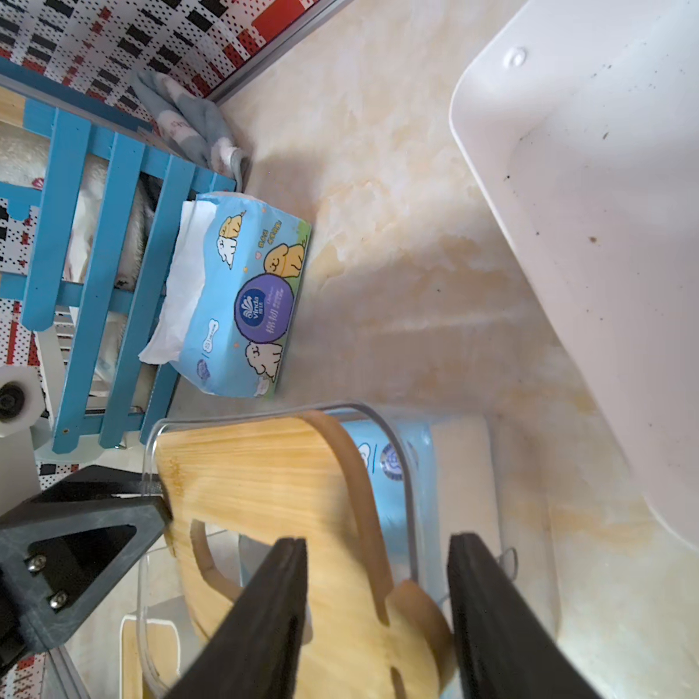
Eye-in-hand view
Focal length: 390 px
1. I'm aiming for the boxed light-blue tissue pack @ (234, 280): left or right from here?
Pretty sure it's left.
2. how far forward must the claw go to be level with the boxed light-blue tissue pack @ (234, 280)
Still 20.4 centimetres.
